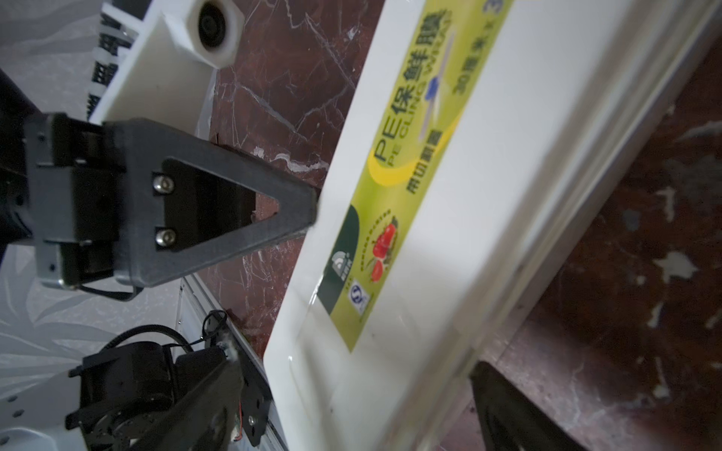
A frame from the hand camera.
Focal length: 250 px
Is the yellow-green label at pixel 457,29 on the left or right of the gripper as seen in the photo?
Right

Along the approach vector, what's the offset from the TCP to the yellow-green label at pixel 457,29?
1.9 cm

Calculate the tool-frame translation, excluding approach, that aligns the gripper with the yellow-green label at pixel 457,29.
Right: 2.7 cm, up: 10.2 cm

